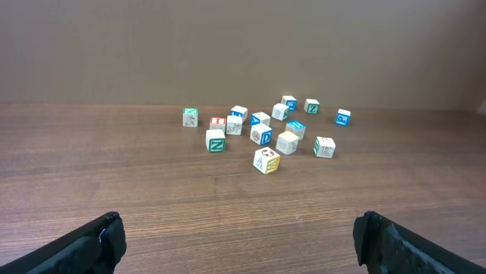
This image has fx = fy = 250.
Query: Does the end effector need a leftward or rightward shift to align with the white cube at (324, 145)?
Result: Right.
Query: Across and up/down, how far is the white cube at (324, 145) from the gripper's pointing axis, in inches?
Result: Right: 6 inches; down: 6 inches.
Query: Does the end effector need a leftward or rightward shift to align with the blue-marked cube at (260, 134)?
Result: Right.
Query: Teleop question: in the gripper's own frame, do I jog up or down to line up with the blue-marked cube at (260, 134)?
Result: Down.
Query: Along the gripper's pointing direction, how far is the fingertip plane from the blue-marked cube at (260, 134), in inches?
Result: 14 inches.
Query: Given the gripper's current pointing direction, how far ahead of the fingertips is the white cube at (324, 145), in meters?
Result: 0.33 meters.
